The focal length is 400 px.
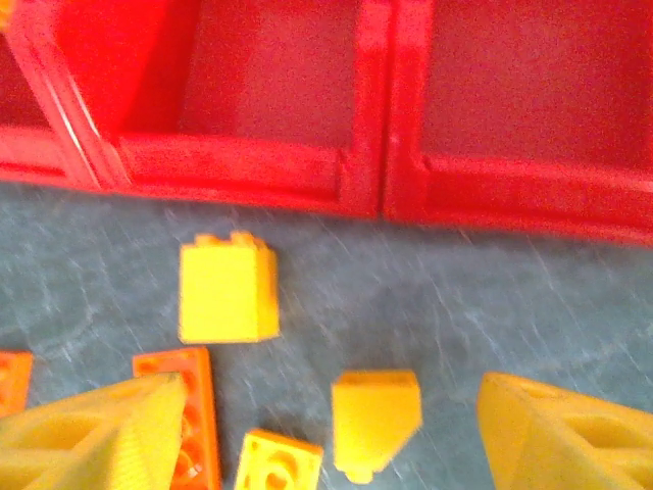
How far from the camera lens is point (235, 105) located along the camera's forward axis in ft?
0.661

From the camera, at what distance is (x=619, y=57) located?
17.7cm

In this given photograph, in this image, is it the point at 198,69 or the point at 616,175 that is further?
the point at 198,69

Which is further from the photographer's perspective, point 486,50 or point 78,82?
point 486,50

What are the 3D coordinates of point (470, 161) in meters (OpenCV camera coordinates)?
(0.048, -0.027, 0.135)

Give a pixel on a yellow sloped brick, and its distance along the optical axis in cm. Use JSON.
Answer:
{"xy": [374, 417], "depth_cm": 14.2}

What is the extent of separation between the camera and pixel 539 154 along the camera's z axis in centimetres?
17.7

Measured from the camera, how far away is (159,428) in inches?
3.18

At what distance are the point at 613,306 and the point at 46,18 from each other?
0.236m

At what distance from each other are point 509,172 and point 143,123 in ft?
0.501

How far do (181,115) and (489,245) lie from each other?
0.163 meters

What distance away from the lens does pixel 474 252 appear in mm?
175

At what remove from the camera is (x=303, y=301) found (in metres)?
0.184

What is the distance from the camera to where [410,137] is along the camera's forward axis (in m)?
0.128

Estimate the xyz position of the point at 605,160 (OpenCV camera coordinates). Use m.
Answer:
(0.120, -0.035, 0.172)

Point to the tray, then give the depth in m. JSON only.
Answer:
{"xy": [367, 184], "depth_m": 0.143}

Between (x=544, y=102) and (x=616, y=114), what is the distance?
3.0 centimetres

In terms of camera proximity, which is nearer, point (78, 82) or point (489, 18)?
point (78, 82)

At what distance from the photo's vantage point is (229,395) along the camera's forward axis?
0.183 m
